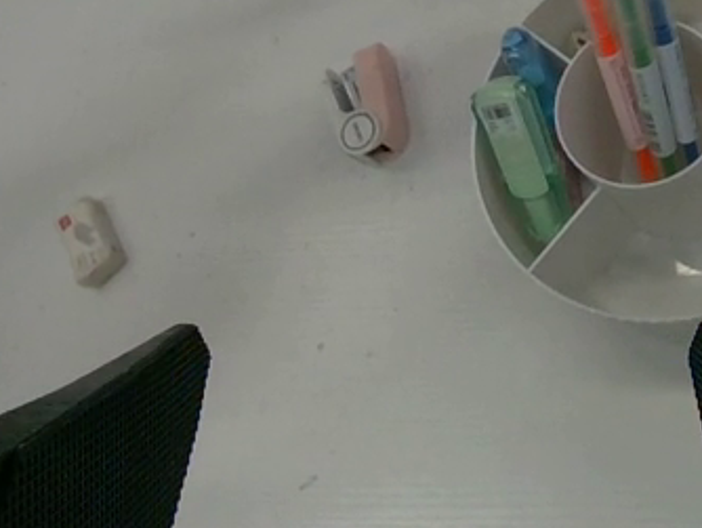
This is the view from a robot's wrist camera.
- Tell which is farther away: the point at [181, 236] or the point at [639, 64].
- The point at [181, 236]
- What is the Euclidean distance between the point at [352, 120] and the point at [591, 247]?
- About 17.5 centimeters
- Compare the depth of the point at [352, 120] and the point at [131, 202]. Which is farther?
- The point at [131, 202]
- Would you say the point at [408, 184] is behind the point at [591, 247], depth-wise, from the camera's view?
- Yes
